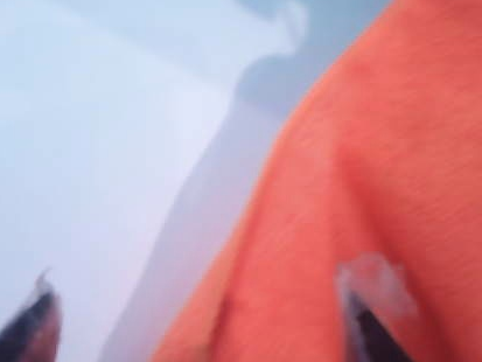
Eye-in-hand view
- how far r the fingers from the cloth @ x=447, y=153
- 9.9 cm
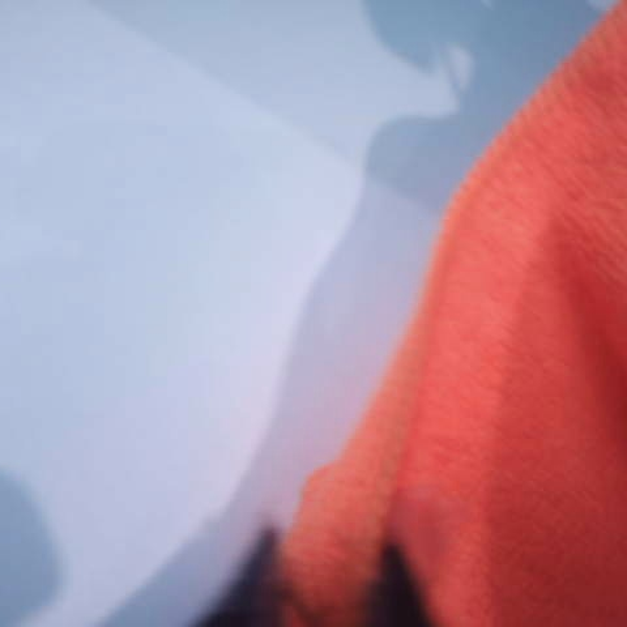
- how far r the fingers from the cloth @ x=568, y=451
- 6.0 cm
